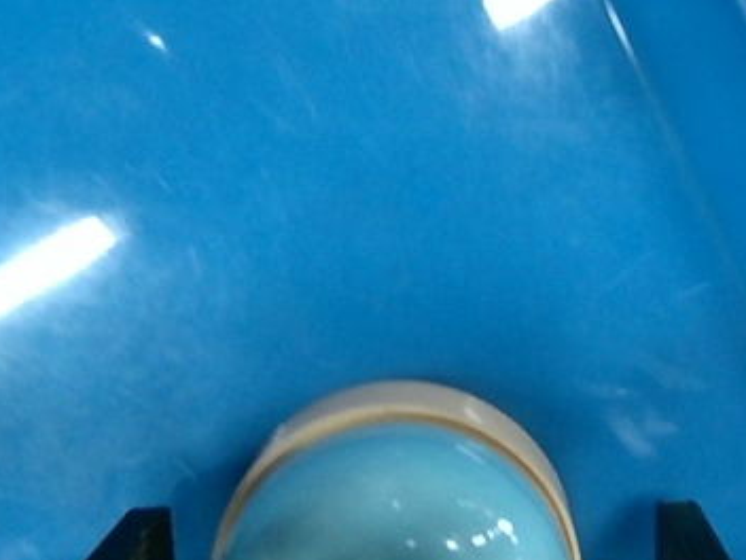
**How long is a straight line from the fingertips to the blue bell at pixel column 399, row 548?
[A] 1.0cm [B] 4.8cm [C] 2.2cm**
B

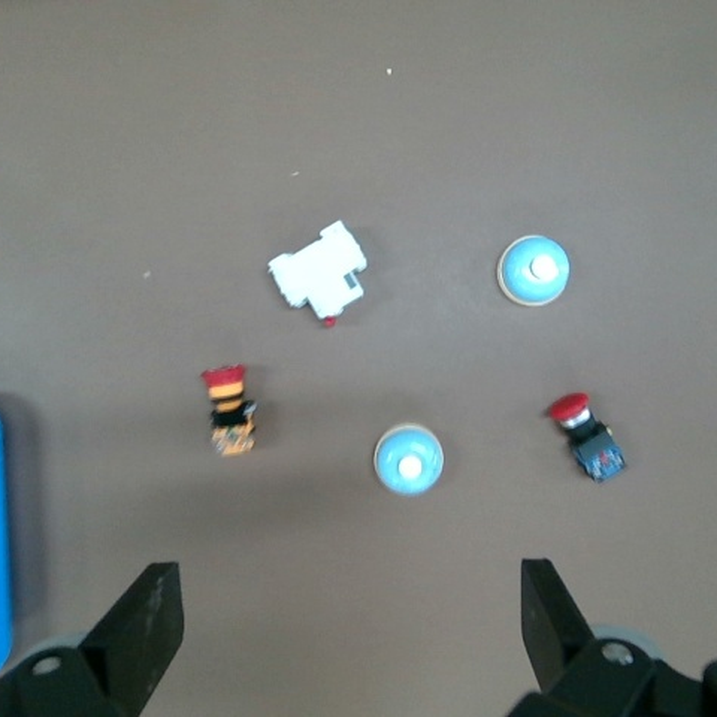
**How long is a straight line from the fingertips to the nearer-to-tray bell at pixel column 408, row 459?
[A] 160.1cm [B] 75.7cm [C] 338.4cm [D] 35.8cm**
D

